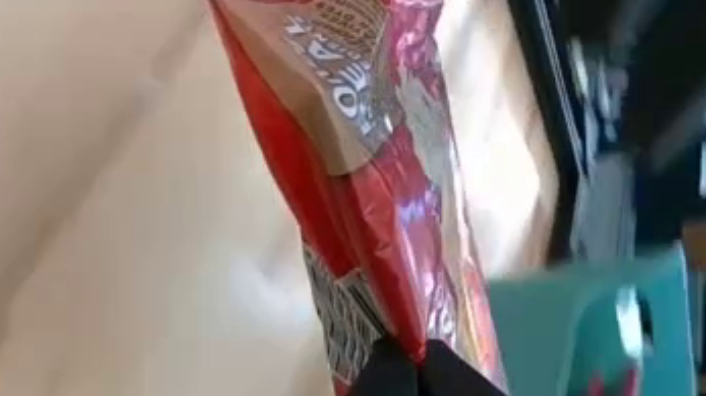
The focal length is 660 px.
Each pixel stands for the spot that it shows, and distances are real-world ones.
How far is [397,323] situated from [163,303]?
109 mm

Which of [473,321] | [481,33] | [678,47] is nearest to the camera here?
[473,321]

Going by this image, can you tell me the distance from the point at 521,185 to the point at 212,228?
348mm

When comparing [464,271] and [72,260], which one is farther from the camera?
[72,260]

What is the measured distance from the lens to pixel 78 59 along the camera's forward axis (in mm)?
171

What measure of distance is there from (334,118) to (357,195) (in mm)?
12

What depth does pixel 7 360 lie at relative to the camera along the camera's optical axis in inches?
5.85

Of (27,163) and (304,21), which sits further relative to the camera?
(27,163)

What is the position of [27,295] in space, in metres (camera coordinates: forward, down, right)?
(0.154, 0.023, -0.076)

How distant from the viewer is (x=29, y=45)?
0.522 ft

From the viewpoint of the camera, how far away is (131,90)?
7.30 inches

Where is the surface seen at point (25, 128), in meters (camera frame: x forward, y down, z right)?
(0.157, -0.016, -0.077)

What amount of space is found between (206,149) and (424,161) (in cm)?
11.0

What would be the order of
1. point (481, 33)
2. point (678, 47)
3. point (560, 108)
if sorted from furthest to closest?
1. point (560, 108)
2. point (481, 33)
3. point (678, 47)

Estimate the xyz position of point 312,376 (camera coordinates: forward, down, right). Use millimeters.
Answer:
(255, 70, -16)

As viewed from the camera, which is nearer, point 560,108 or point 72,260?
point 72,260

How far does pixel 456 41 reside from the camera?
1.316 feet

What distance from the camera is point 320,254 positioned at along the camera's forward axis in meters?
0.107

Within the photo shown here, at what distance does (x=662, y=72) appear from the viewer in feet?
0.598

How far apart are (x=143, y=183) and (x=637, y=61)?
0.470 ft

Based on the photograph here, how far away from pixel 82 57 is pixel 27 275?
0.057 meters

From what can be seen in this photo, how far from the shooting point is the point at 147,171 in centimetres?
18.9

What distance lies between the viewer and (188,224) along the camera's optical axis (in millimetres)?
202
